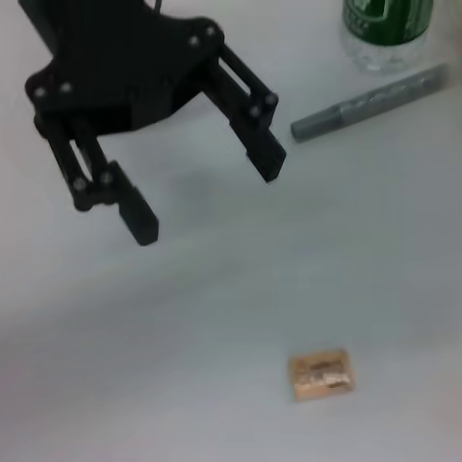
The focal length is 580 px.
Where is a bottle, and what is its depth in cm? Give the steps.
Location: (385, 31)
Opposite edges: (343, 36), (425, 36)
Apparent size = 425 - 343 = 82 px
True size ≈ 5.5 cm
Depth = focal length · true size / apparent size = 580 · 5.5 / 82 = 38.9 cm
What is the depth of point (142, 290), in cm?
34.5
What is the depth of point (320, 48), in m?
0.421
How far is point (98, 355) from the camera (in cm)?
32.9
